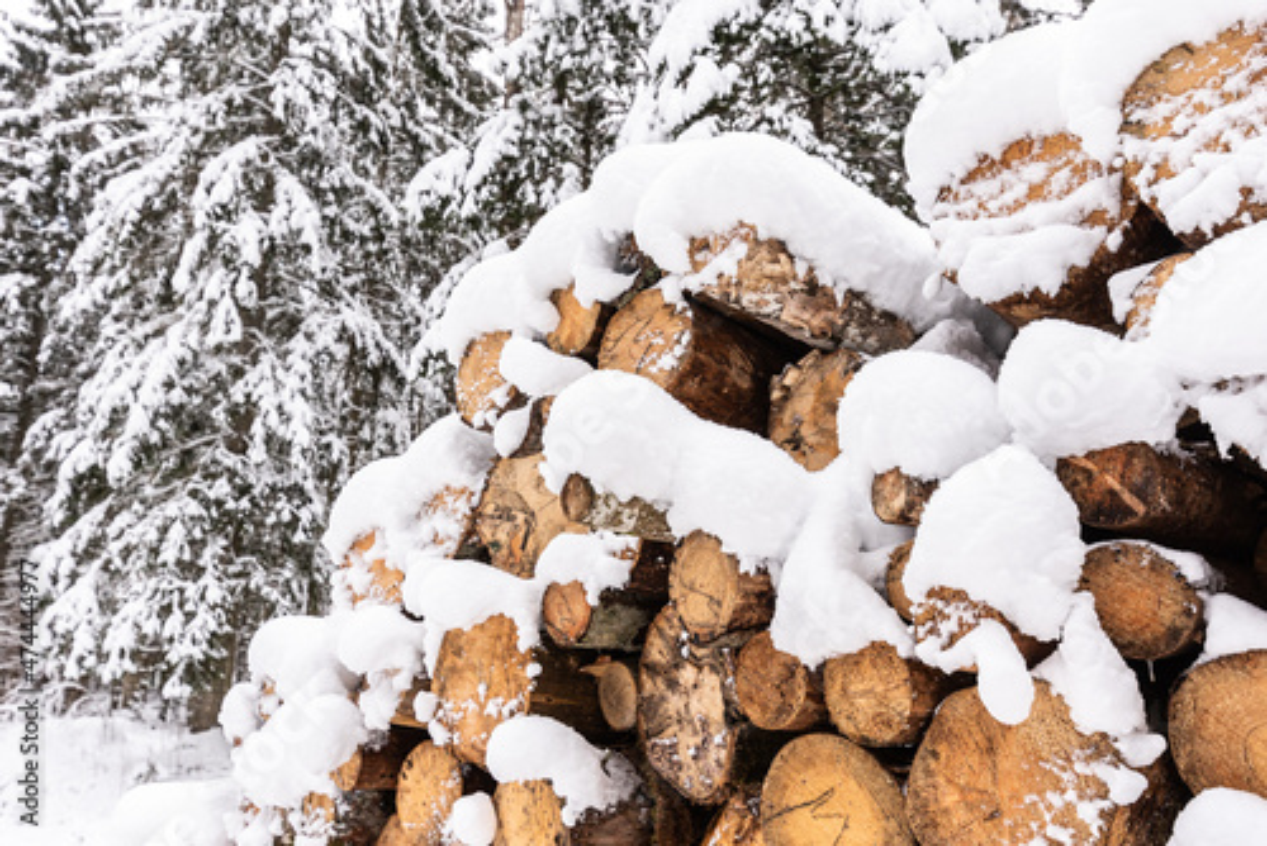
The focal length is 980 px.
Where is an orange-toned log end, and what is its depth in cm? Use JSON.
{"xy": [883, 695], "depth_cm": 169.6}
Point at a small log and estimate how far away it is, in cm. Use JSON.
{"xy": [791, 297], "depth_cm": 204.2}
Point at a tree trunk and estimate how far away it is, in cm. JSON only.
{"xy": [695, 358], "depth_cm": 217.8}
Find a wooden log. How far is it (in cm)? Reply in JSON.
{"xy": [1055, 186], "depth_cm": 178.2}
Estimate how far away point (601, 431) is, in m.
1.923
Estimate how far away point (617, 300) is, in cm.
243.6
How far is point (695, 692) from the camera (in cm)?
207.4
